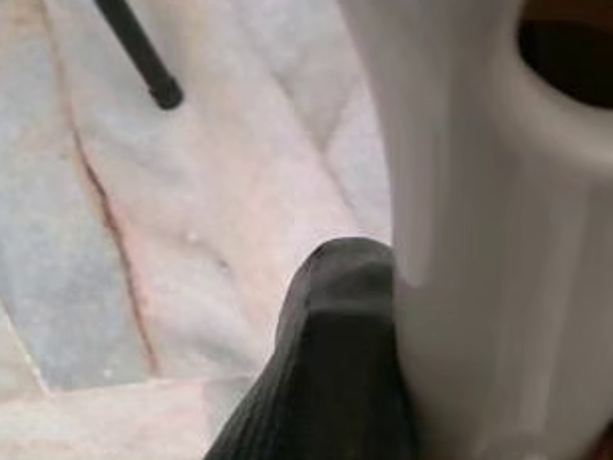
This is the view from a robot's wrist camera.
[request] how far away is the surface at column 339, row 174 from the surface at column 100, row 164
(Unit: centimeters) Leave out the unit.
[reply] 21
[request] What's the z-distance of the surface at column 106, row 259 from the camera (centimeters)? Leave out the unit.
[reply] 73
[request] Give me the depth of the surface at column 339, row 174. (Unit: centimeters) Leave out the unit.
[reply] 67
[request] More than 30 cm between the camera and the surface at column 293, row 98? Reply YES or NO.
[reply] YES
